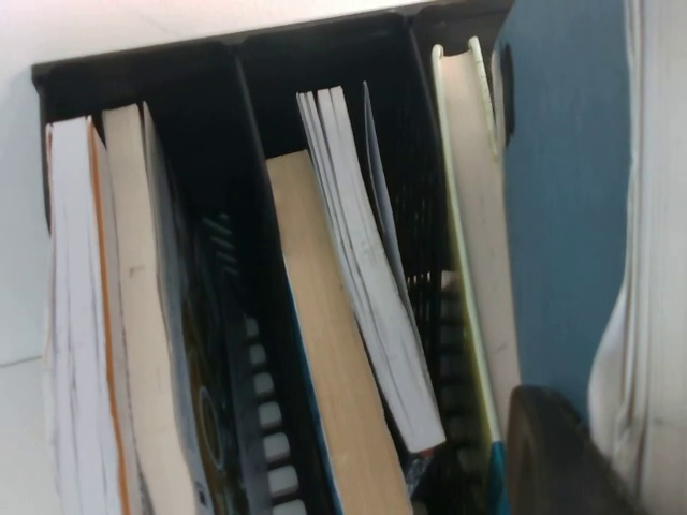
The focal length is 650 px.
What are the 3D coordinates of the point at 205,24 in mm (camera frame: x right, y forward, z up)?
(-54, 262, 97)

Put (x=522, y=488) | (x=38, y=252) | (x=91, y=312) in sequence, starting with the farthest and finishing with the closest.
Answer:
1. (x=38, y=252)
2. (x=91, y=312)
3. (x=522, y=488)

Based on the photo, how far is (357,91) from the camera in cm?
29.7

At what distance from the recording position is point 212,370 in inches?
12.22

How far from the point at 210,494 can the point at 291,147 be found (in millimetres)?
154

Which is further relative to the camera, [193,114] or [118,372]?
[193,114]

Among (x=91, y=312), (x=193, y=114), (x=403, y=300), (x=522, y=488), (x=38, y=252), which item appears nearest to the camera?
(x=522, y=488)

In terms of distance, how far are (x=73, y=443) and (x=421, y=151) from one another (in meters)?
0.188

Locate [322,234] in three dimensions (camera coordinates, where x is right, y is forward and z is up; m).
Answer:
(-0.007, 0.265, 0.013)

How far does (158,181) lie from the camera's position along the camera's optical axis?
276 millimetres

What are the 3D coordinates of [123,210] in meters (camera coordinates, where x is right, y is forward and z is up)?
(-0.084, 0.255, 0.022)

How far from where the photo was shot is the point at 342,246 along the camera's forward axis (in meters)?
0.256

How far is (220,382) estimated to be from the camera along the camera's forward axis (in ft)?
1.085

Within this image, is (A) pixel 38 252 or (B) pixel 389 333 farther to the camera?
(A) pixel 38 252

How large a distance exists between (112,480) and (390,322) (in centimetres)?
10.7

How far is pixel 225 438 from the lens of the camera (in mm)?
311

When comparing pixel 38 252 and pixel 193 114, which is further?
pixel 38 252

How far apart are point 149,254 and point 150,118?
0.236ft

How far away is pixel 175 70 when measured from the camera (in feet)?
0.887

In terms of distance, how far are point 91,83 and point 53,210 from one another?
65 mm

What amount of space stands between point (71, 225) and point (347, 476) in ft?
0.423

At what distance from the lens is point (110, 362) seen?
0.207 m

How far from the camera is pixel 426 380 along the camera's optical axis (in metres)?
0.233
